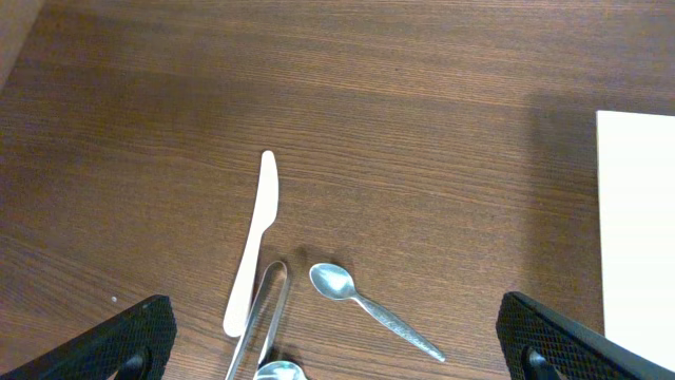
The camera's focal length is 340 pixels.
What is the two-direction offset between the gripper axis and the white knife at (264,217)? 7.3 cm left, 9.9 cm down
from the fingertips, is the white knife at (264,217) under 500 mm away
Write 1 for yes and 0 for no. 1
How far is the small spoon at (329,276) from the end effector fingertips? ~21.6 cm
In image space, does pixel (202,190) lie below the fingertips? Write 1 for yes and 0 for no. 0
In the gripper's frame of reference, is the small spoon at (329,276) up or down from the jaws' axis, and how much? 13.1 cm down
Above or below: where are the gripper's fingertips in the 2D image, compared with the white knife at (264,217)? below
